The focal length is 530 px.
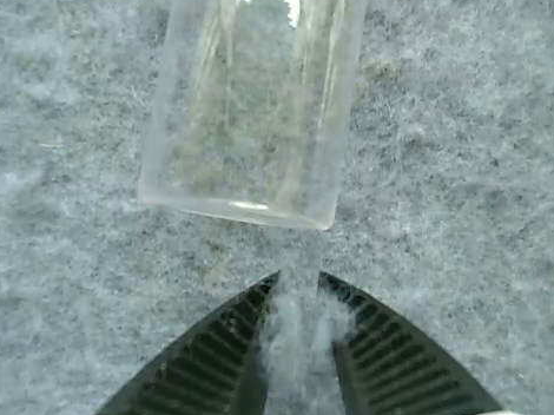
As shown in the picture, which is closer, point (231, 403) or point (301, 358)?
point (231, 403)

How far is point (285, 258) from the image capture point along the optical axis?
0.440 feet

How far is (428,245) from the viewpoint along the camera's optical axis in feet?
0.430

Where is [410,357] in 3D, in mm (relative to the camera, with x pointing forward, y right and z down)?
(97, 25, 28)

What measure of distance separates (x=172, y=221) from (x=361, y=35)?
0.221ft

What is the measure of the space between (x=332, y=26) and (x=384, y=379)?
0.289ft

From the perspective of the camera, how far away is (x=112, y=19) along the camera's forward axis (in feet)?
0.465

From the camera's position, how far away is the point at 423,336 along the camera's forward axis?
0.337 feet

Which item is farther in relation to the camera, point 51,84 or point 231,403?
point 51,84

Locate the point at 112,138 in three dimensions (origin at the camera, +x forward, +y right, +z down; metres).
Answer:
(0.140, -0.042, -0.018)

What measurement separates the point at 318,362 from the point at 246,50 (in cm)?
8.1

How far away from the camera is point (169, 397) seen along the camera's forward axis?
0.295ft

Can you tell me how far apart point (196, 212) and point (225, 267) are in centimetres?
1.6

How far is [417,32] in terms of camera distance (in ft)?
0.440

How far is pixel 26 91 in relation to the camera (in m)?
0.143

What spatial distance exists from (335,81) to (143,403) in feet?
0.286

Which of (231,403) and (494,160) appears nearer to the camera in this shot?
(231,403)

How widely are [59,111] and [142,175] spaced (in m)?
0.027

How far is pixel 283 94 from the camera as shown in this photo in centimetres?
13.6

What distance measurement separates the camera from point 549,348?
0.127 metres

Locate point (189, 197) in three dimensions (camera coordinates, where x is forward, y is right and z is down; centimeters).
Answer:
(13.7, -2.2, -0.3)
